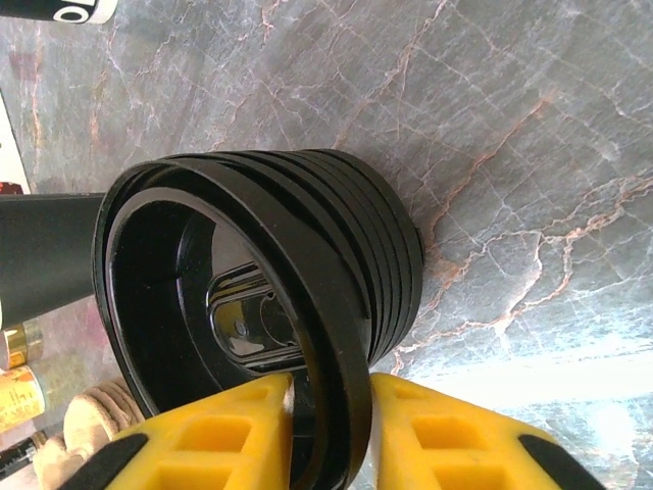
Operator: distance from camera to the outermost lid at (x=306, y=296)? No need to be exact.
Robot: 8 cm
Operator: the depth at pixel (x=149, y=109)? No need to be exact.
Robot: 25 cm
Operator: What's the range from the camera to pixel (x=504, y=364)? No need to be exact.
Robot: 15 cm
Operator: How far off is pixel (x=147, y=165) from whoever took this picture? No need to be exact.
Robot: 10 cm
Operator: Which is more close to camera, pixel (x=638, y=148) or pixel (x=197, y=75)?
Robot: pixel (x=638, y=148)
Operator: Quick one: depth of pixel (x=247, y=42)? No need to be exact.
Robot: 19 cm
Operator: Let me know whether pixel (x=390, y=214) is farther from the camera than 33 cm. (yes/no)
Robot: no
